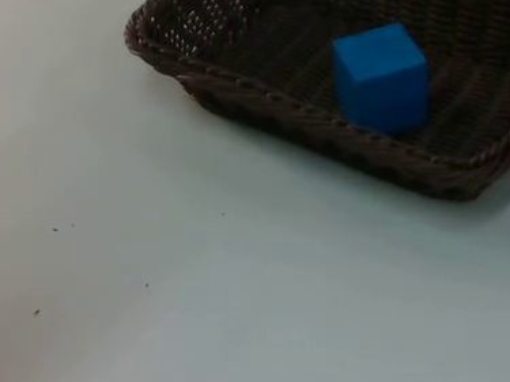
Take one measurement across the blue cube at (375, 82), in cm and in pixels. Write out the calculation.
True span ≈ 6.3 cm
Endpoints: (338, 91), (428, 70)
Span in the image = √((428 − 338)² + (91 − 70)²) = 92 px
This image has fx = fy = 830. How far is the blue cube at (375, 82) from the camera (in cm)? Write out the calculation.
Depth = focal length × true span / span in the image = 830 × 6.3 / 92 = 56.8 cm
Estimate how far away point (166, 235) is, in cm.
53.1
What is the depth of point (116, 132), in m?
0.601
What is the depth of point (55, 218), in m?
0.546
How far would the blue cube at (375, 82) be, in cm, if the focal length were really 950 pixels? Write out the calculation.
Depth = focal length × true span / span in the image = 950 × 6.3 / 92 = 65.1 cm
